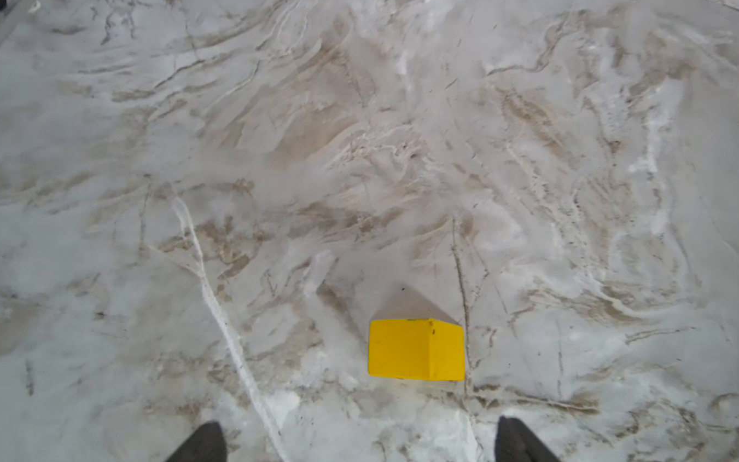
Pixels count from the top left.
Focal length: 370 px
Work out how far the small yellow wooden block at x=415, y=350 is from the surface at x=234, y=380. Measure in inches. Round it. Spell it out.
Four inches

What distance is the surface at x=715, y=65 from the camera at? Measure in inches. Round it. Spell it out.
Thirteen inches

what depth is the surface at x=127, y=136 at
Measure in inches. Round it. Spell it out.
Nine inches

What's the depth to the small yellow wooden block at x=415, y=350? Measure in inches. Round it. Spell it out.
Eight inches

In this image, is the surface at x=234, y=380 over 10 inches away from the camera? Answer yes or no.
No

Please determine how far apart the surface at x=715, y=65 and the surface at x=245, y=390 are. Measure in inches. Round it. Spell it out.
Eighteen inches

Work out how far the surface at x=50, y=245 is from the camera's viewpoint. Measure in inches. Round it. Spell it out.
Eight inches

